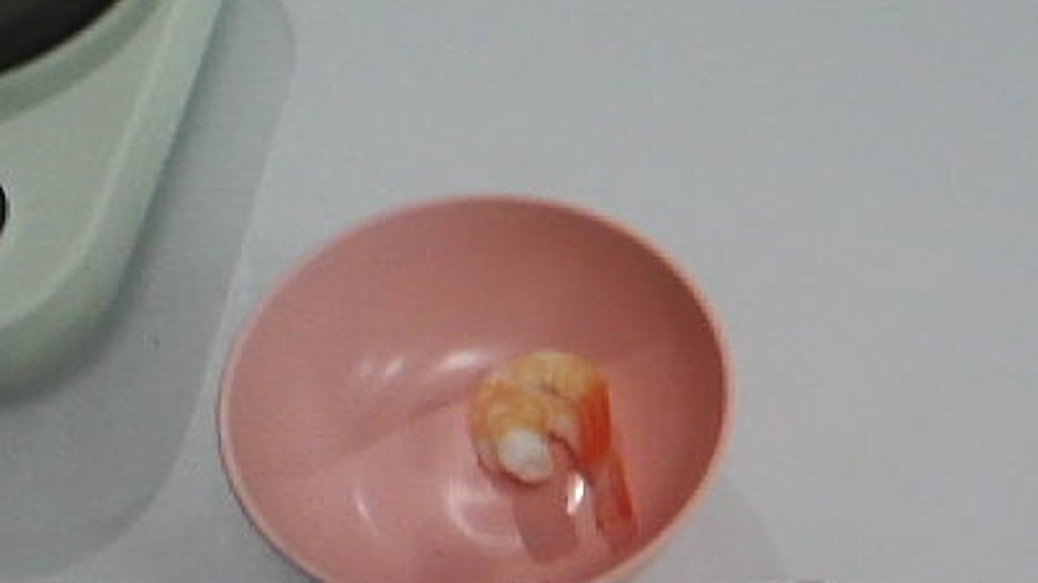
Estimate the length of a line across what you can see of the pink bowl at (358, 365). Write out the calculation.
Physical size ≈ 13.2 cm
Opposite edges: (230, 472), (720, 337)
Apparent size = √((720 − 230)² + (472 − 337)²) = 508 px
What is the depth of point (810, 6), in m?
0.511
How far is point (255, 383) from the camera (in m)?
0.338
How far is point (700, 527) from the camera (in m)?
0.378
